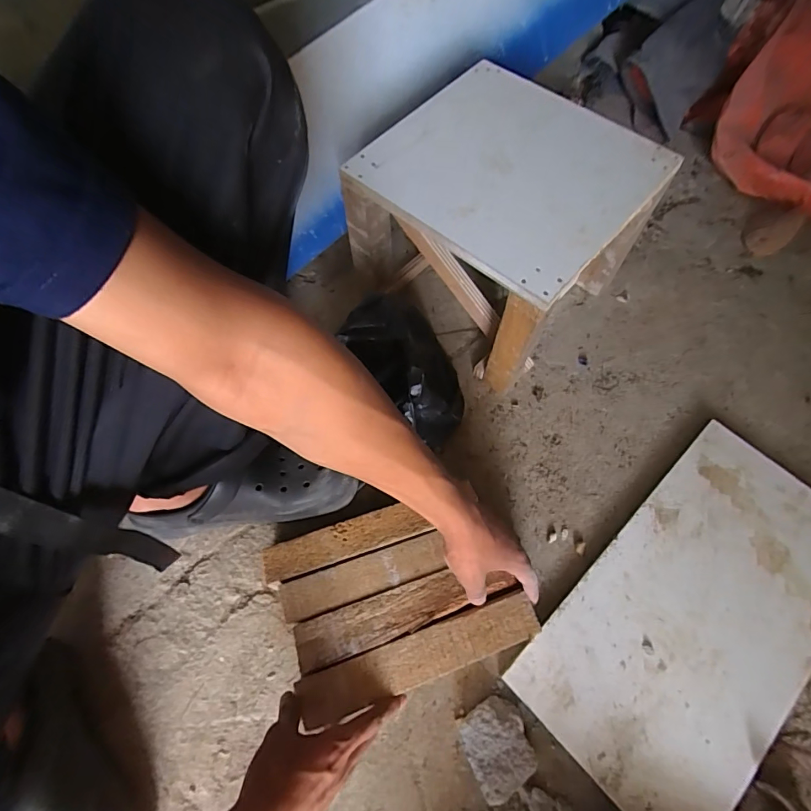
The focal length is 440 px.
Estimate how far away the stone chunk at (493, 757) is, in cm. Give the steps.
Endpoints: (478, 704), (518, 791)
Real size ≈ 9.6 cm
Apparent size = √((518 - 478)² + (791 - 704)²) = 96 px
Depth = focal length · real size / apparent size = 440 · 9.6 / 96 = 44.0 cm
